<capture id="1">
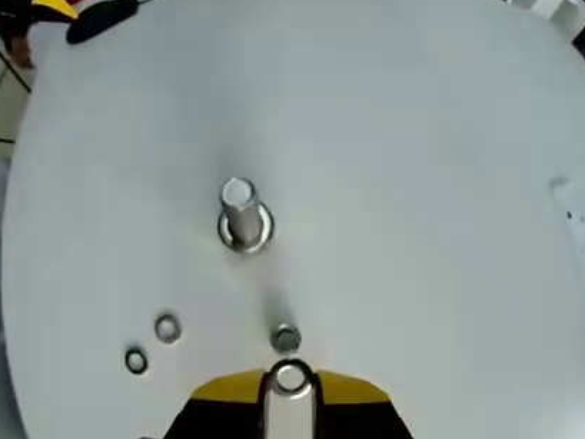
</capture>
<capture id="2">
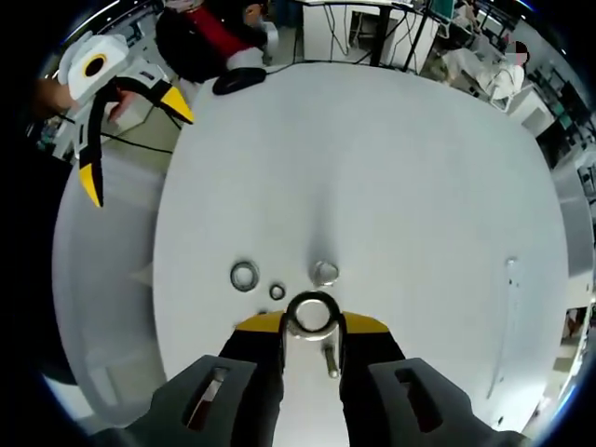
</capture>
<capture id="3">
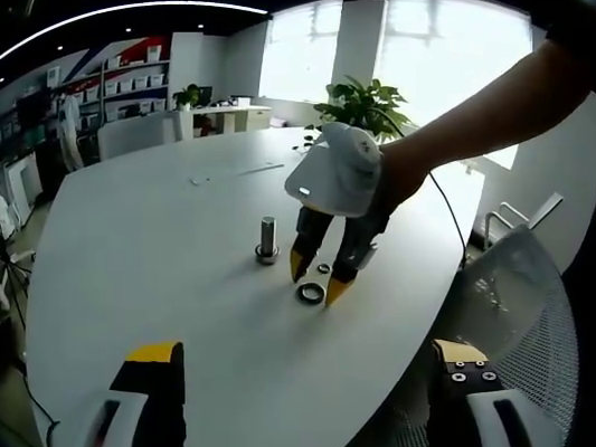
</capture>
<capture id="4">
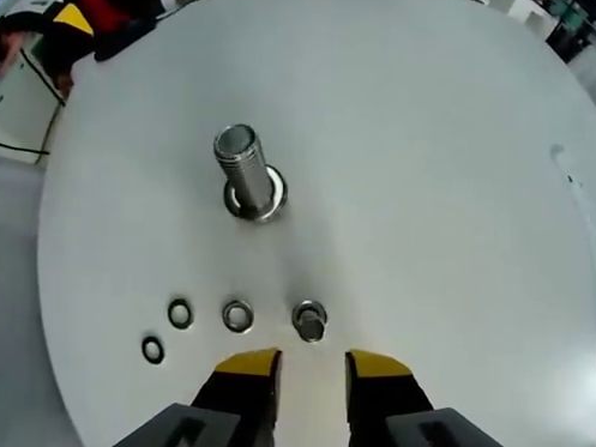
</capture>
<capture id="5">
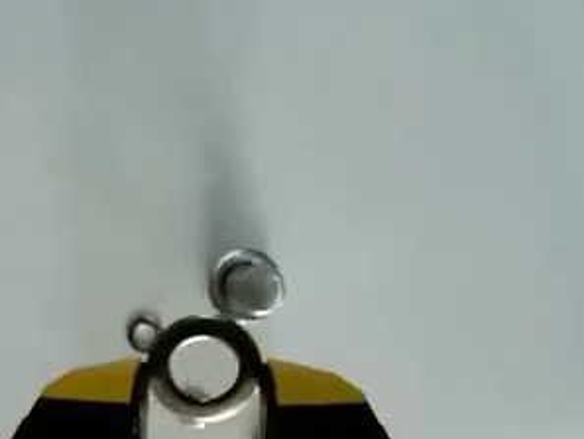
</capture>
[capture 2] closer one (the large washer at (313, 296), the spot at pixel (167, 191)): large washer at (313, 296)
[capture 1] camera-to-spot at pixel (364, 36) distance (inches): 12
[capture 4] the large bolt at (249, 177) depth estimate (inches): 4
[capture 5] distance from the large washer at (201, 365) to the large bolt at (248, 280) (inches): 3
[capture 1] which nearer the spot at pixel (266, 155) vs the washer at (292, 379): washer at (292, 379)
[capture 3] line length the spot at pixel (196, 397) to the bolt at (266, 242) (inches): 8
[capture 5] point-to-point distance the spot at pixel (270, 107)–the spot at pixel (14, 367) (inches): 8
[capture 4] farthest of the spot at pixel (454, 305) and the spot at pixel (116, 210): spot at pixel (116, 210)
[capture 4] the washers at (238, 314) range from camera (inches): 5
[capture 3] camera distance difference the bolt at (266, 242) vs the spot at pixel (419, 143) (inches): 4
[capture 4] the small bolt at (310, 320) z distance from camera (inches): 5
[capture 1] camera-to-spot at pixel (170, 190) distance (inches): 8
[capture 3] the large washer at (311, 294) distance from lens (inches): 11
